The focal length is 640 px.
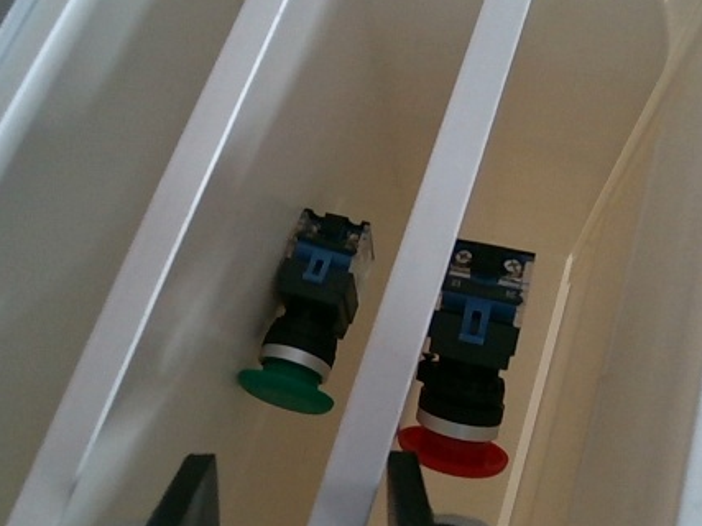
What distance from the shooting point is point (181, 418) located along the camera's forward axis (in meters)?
0.202

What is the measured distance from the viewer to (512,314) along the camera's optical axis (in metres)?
0.206

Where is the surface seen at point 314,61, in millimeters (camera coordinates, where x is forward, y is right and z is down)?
(213, -12, -68)

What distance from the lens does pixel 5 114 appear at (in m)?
0.179

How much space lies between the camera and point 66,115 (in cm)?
20.3

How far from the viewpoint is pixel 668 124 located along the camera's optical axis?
231 mm

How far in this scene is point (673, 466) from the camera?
125 mm

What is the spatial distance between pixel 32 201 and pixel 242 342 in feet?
0.288

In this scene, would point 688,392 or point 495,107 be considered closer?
point 688,392

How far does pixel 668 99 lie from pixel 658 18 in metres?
0.036

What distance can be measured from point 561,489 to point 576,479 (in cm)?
5.2

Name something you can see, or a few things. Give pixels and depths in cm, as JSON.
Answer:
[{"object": "green-capped twin", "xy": [308, 322], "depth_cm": 24.9}]

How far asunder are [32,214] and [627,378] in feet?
0.615

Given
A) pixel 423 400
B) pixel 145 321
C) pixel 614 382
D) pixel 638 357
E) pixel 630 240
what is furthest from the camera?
pixel 630 240

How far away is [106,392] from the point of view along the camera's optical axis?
0.149 meters

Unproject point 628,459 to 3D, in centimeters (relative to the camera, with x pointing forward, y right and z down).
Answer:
(15.6, 6.8, 4.8)

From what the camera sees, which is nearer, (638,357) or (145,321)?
(145,321)

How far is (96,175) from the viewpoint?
8.93 inches
